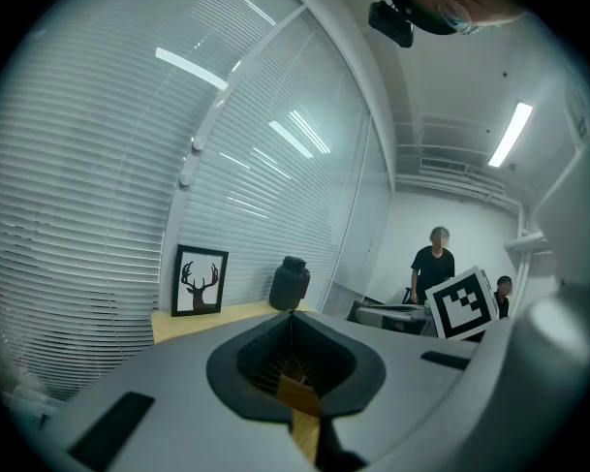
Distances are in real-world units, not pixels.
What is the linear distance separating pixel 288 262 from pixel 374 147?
1.609m

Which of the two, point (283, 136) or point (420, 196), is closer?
point (283, 136)

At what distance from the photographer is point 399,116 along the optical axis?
177.5cm

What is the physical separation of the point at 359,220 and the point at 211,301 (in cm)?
138.0

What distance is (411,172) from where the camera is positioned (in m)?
2.314

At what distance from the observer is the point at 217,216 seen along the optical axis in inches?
16.83

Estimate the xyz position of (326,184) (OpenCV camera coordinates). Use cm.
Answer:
(18.9, -30.4, 82.6)

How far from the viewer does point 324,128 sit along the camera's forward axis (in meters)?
0.695

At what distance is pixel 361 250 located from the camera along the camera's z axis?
166.7 centimetres

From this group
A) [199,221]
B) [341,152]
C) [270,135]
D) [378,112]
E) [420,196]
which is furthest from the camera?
[420,196]

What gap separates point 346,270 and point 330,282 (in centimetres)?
33.1

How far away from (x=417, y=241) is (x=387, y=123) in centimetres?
224.9

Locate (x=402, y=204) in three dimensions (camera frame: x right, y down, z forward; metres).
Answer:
(2.261, -0.654, 2.652)

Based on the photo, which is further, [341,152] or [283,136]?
[341,152]

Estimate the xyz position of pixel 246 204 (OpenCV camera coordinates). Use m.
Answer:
(-0.171, -0.110, 0.494)

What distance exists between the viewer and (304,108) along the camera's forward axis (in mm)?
563

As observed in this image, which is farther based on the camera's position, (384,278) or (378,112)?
(384,278)

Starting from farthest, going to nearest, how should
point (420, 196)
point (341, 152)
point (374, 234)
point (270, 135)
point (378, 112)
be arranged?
1. point (420, 196)
2. point (374, 234)
3. point (378, 112)
4. point (341, 152)
5. point (270, 135)

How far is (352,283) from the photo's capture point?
5.672 feet

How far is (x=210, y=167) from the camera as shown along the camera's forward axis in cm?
37.5

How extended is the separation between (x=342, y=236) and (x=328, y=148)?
0.657m

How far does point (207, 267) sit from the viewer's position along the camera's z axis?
390 millimetres

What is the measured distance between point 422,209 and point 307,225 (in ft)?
10.135
